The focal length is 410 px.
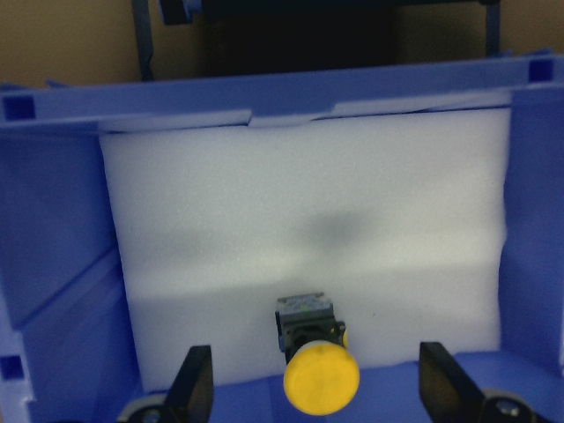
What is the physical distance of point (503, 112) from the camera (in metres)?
0.265

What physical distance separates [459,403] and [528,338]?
20.2 centimetres

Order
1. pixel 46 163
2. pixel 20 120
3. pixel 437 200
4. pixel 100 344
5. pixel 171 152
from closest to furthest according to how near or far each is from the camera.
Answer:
pixel 20 120
pixel 46 163
pixel 100 344
pixel 171 152
pixel 437 200

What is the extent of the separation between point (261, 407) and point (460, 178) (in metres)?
0.197

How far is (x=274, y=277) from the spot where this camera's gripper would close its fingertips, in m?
0.115

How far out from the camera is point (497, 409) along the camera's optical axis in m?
0.103

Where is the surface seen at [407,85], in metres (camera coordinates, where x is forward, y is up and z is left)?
(0.151, 0.046, -0.045)

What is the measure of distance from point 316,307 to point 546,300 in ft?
0.483

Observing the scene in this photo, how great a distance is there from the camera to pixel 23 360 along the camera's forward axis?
0.519ft

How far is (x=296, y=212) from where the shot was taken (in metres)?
0.267

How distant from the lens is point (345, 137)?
260 mm

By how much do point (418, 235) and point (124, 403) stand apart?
217 mm

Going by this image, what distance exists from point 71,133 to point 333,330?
176 mm

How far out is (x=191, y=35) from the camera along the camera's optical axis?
270mm

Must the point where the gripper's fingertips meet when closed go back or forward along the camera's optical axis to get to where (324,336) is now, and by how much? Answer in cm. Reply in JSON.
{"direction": "forward", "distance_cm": 7.5}

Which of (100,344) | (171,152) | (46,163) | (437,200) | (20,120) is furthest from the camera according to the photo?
(437,200)

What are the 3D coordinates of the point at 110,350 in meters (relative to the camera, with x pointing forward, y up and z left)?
(0.241, -0.082, 0.102)

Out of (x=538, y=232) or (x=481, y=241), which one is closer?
(x=538, y=232)

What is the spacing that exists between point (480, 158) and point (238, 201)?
16.1cm

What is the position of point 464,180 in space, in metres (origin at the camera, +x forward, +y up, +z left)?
(0.272, 0.021, -0.120)

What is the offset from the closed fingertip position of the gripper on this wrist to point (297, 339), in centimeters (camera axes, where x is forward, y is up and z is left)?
(7.6, -1.6, 0.4)

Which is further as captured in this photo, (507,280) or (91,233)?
(507,280)

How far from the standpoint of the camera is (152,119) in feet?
0.509

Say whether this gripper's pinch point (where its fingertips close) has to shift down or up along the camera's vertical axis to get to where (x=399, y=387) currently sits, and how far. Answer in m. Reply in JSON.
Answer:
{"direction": "down", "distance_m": 0.059}

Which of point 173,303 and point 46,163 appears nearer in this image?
point 46,163

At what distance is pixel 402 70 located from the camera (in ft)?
0.490

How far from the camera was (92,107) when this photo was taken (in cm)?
14.2
